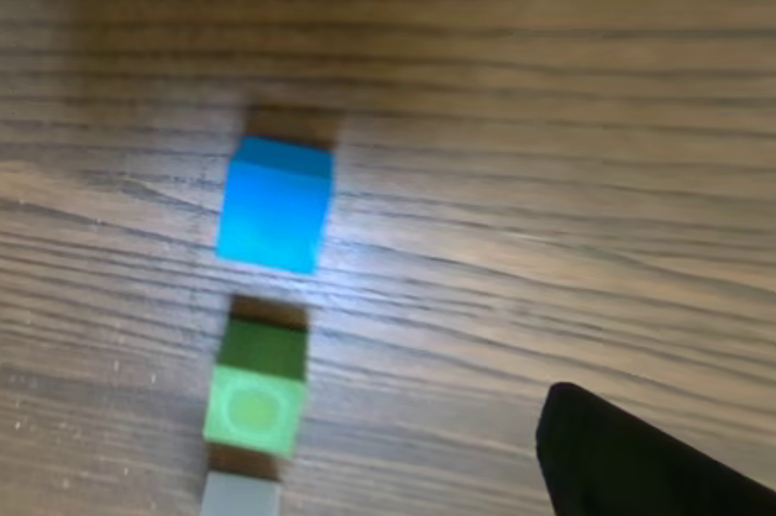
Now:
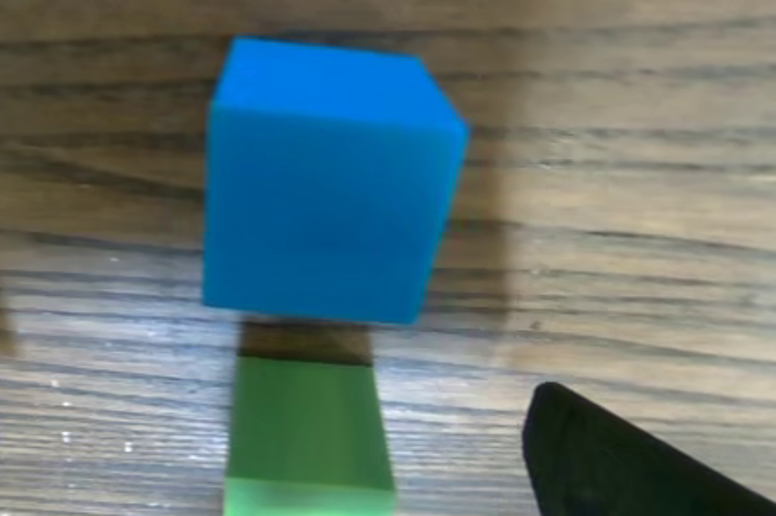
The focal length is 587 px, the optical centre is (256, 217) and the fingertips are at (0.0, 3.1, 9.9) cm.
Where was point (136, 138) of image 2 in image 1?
[189, 180]
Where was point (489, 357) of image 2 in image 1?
[377, 334]
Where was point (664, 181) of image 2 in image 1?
[465, 231]
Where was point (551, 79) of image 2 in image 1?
[400, 171]
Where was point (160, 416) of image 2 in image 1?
[176, 355]
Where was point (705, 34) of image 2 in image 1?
[475, 156]
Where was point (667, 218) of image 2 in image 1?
[470, 253]
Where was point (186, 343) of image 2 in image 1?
[198, 306]
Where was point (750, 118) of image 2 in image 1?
[505, 202]
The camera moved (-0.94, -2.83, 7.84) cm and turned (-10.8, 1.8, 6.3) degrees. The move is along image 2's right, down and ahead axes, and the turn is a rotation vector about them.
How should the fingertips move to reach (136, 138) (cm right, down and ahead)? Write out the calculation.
Match in image 1: (189, 180)
Lens distortion: small
With the camera's turn undone = (189, 180) rotated by (10.8, -1.8, -6.3) degrees = (158, 75)
Parallax in y = 75 - 138 = -63 px
Pixels from centre = 75 - 217 = -142 px
Depth = (focal length * move down - pixels from centre * move ahead) / parallax = (587 * (-2.83) - (-142) * 7.84) / (-63) = (-1661.21 - (-1113.28)) / (-63) = -547.93 / (-63) = 8.7 cm
Right of the camera = (x - centre x) * depth / focal length = (136 - 256) * 8.7 / 587 = -1.8 cm
Down from the camera = (y - centre y) * depth / focal length = (138 - 217) * 8.7 / 587 = -1.2 cm
From the fingertips = (right, down, depth) - fingertips = (-1.8, -1.2, 8.7) - (0.0, 3.1, 9.9) = (-1.8, -4.3, -1.2) cm
If I closed now, would that point be between the fingertips? no
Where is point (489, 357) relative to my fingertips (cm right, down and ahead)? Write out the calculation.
Match in image 1: (377, 334)
Lens distortion: small
With the camera's turn undone = (377, 334) rotated by (10.8, -1.8, -6.3) degrees = (362, 209)
Parallax in y = 209 - 357 = -148 px
Pixels from centre = 209 - 217 = -8 px
Depth = (focal length * move down - pixels from centre * move ahead) / parallax = (587 * (-2.83) - (-8) * 7.84) / (-148) = (-1661.21 - (-62.72)) / (-148) = -1598.49 / (-148) = 10.8 cm
Right of the camera = (x - centre x) * depth / focal length = (489 - 256) * 10.8 / 587 = 4.3 cm
Down from the camera = (y - centre y) * depth / focal length = (357 - 217) * 10.8 / 587 = 2.6 cm
From the fingertips = (right, down, depth) - fingertips = (4.3, 2.6, 10.8) - (0.0, 3.1, 9.9) = (4.3, -0.5, 0.9) cm
If I closed now, would that point be between the fingertips? maybe
